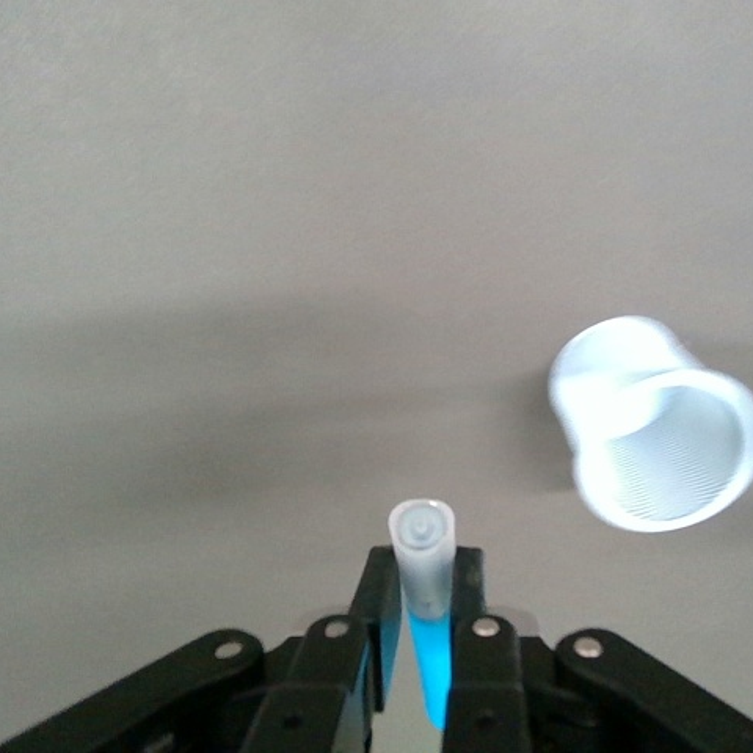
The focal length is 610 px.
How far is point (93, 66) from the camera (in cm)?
30.1
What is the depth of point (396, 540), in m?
0.147
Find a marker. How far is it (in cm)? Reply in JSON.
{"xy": [425, 584], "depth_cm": 14.9}
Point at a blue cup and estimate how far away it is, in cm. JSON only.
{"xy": [661, 427], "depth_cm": 38.6}
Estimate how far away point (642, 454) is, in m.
0.373
